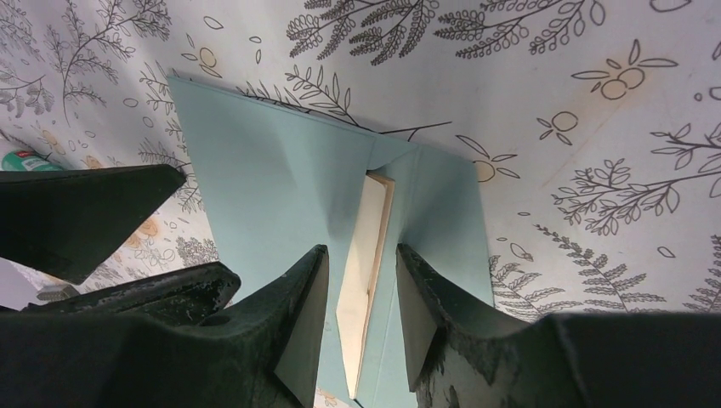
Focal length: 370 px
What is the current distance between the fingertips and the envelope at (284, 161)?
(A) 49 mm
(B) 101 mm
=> (A) 49 mm
